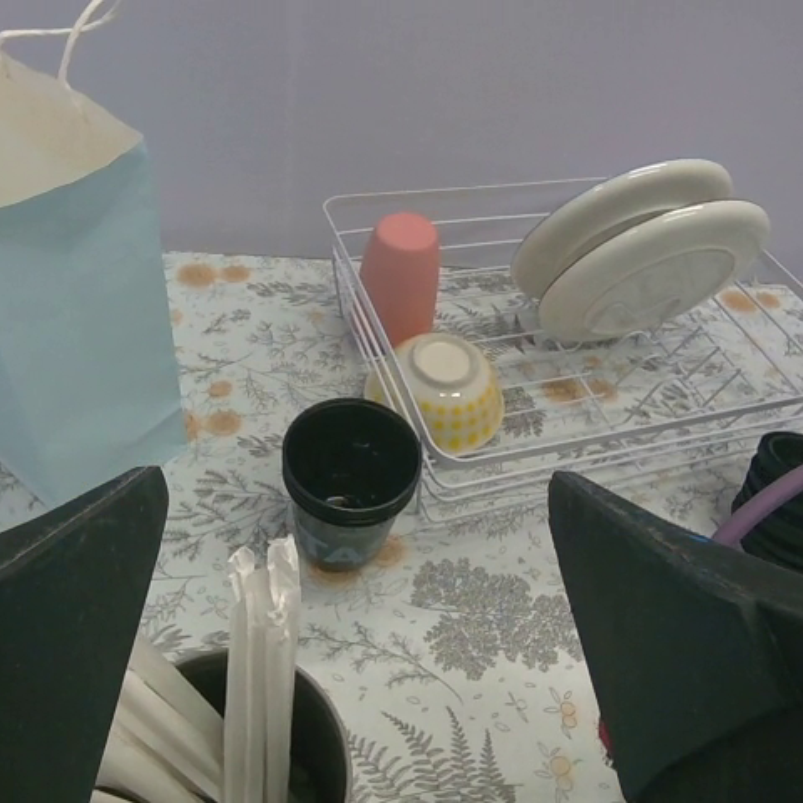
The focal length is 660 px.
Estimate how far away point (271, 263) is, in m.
0.709
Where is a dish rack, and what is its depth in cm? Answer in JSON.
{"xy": [681, 393], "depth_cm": 64.2}
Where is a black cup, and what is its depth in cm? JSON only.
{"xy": [350, 452], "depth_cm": 46.0}
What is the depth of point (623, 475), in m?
0.569
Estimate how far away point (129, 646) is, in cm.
13.0
